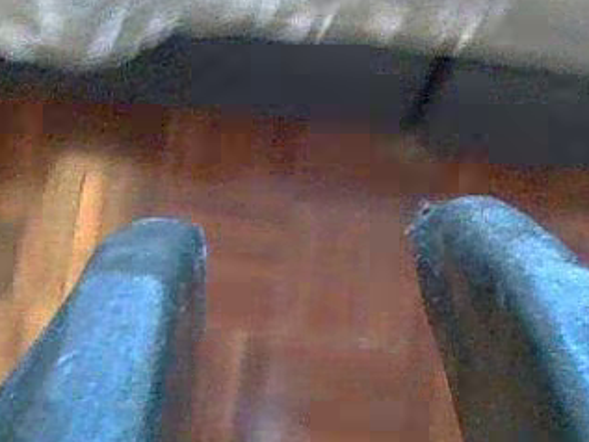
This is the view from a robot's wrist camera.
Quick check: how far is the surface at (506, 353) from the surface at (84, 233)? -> 0.707 metres
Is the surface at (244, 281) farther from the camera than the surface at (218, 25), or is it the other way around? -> the surface at (244, 281)
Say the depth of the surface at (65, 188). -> 0.749 metres
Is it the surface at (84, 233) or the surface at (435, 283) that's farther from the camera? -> the surface at (84, 233)
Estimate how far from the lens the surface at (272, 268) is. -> 0.729 metres
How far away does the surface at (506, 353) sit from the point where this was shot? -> 0.074 metres
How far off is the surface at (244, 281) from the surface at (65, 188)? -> 0.204 metres
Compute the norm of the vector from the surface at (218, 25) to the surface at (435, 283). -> 0.392 metres
